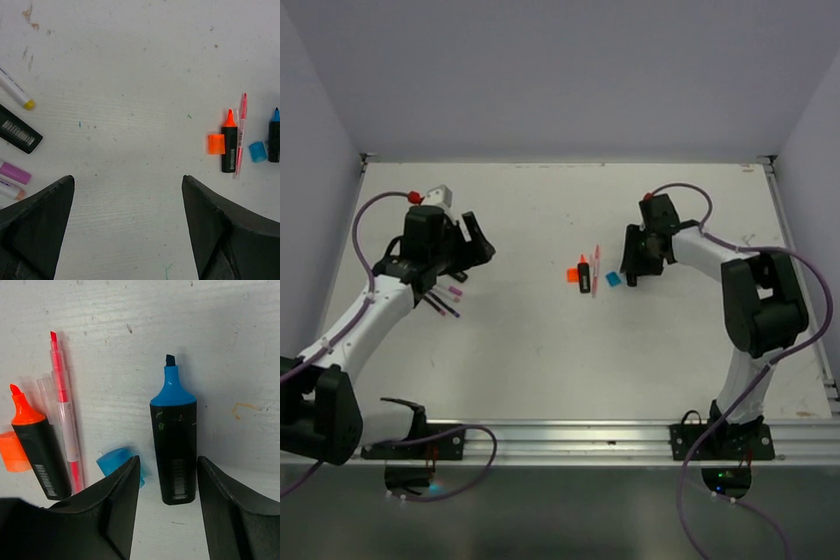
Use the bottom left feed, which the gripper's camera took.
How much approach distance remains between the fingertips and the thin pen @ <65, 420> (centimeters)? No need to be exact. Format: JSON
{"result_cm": 2}

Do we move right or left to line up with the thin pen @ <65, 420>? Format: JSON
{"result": "left"}

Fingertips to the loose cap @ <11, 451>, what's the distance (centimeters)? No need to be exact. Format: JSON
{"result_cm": 13}

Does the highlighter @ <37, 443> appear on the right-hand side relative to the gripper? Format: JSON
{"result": false}

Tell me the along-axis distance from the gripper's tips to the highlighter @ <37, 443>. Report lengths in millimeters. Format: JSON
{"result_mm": 14}

